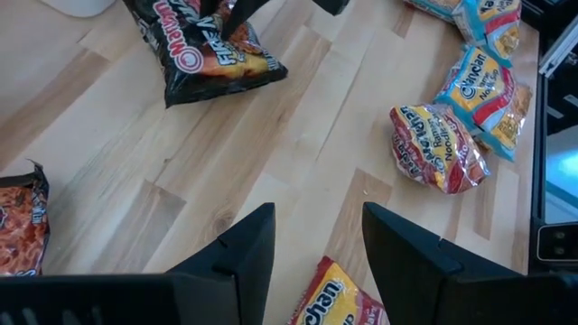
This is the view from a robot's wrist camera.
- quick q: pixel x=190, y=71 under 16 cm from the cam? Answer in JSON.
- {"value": false}
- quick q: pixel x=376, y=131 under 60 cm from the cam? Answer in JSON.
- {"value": true}
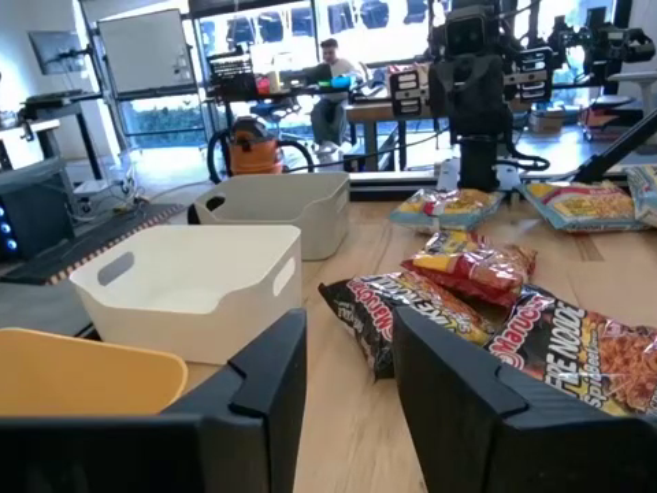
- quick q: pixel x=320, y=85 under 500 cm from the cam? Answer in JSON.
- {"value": true}
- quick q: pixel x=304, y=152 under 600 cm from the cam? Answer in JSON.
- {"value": true}
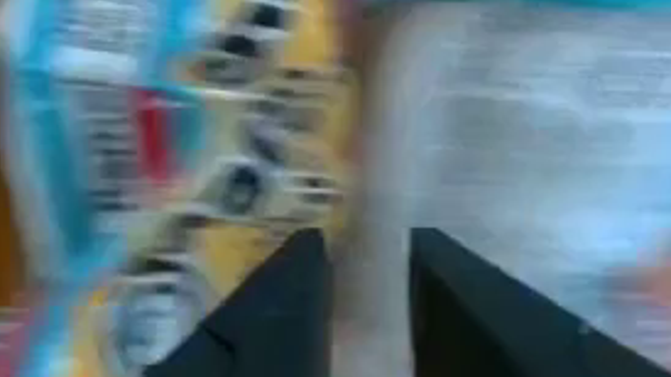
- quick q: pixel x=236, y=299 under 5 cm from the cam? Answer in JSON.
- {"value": false}
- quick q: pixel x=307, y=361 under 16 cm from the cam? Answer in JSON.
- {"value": true}
